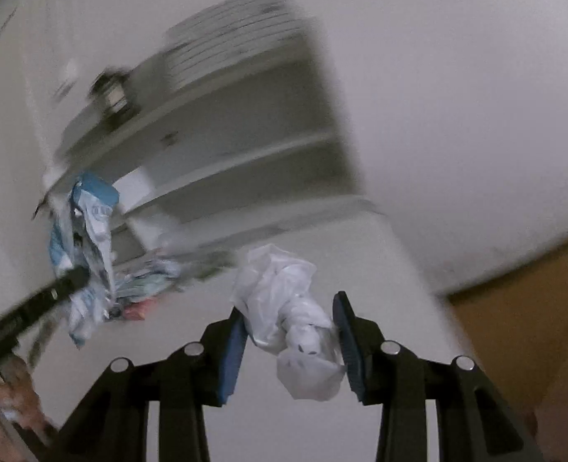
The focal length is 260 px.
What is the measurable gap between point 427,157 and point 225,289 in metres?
0.504

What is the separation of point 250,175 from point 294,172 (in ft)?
0.329

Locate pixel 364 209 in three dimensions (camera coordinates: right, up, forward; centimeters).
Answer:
(12.8, 3.5, 38.8)

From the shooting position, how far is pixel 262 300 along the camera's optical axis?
98 mm

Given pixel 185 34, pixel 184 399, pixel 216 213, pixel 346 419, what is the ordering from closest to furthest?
pixel 184 399 → pixel 346 419 → pixel 185 34 → pixel 216 213

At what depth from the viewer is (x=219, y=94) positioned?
49.0 cm

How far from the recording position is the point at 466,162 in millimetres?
496

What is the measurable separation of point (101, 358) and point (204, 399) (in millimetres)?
347

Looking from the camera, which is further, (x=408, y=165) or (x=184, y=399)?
(x=408, y=165)

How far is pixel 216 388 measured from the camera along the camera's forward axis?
2.40 inches

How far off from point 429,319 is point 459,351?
0.139 feet

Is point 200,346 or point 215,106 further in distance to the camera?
point 215,106

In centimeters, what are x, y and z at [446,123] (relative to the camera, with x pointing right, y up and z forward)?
(36.7, 24.9, 45.5)

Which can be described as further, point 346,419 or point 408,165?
point 408,165

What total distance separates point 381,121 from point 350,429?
1.668ft

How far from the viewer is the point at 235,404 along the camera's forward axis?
171mm

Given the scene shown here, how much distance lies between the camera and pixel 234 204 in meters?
0.612

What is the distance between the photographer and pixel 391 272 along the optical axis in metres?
0.246

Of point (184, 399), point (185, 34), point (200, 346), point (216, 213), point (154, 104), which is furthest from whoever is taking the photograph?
point (216, 213)

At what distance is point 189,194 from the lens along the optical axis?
0.602 m

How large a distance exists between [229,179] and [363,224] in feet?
1.157

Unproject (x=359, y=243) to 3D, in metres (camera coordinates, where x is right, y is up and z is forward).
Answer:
(0.097, -0.016, 0.313)

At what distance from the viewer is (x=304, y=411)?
15.0cm
